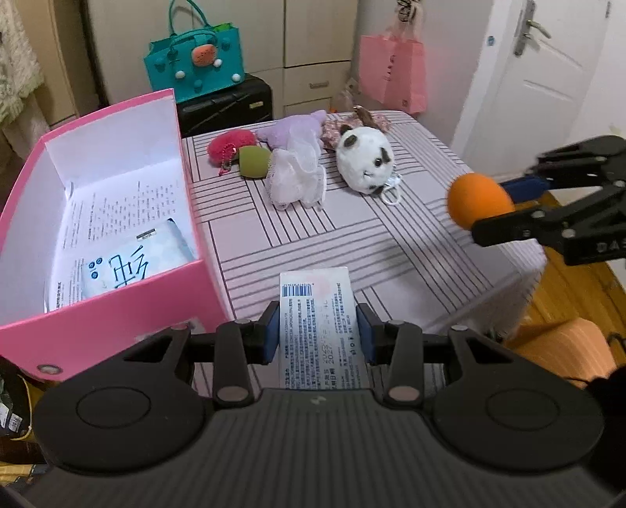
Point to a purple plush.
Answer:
[293, 127]

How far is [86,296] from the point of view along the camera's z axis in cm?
21.2

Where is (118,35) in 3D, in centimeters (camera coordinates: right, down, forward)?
(-64.4, -67.0, 59.9)

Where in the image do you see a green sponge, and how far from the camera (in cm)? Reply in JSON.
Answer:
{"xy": [254, 162], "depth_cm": 33.5}

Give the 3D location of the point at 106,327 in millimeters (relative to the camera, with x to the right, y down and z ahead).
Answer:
(-130, 54, 141)

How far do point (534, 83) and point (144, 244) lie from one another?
126.6 cm

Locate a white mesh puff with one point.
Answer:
(297, 177)

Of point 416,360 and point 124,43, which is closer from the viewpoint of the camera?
point 416,360

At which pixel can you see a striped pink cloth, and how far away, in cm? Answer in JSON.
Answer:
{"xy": [352, 242], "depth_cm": 30.1}

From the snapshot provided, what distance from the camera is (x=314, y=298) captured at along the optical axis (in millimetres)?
149

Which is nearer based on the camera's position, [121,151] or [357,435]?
[357,435]

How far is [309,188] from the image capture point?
0.992 feet

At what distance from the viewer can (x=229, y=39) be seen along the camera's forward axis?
0.69m

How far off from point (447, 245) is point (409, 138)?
232 millimetres

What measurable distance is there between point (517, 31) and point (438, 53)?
30.0cm

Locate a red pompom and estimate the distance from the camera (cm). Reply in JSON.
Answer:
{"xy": [229, 144], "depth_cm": 33.8}

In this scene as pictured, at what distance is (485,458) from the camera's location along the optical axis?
0.115 feet

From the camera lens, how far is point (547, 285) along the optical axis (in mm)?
1035

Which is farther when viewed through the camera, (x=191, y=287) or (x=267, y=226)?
(x=267, y=226)

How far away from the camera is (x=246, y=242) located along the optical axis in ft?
0.96

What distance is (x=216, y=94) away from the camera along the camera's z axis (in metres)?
0.81

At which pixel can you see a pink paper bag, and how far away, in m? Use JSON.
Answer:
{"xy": [395, 76], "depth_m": 0.893}

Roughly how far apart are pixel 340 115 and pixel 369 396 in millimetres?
499
